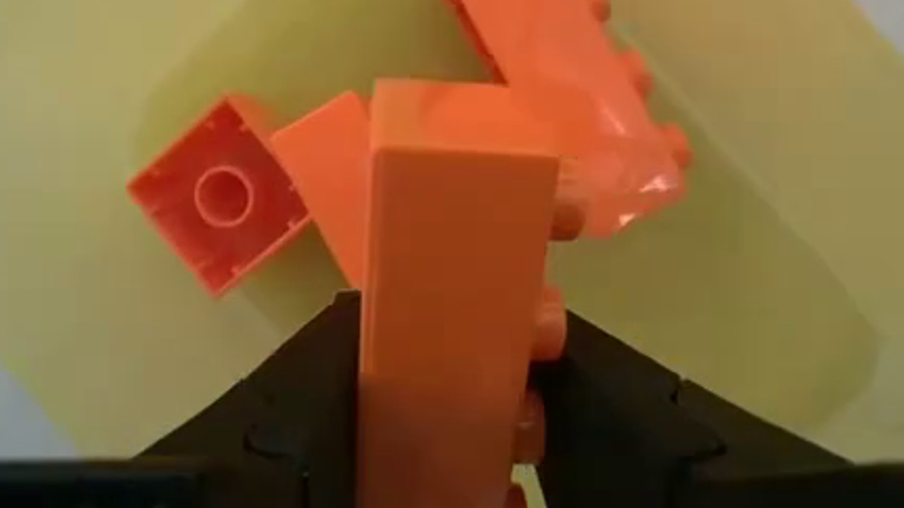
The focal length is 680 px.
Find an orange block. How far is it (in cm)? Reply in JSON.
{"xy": [463, 147], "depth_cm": 7.2}
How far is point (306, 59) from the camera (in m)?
0.164
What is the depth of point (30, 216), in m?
0.178
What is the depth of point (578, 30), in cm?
11.8
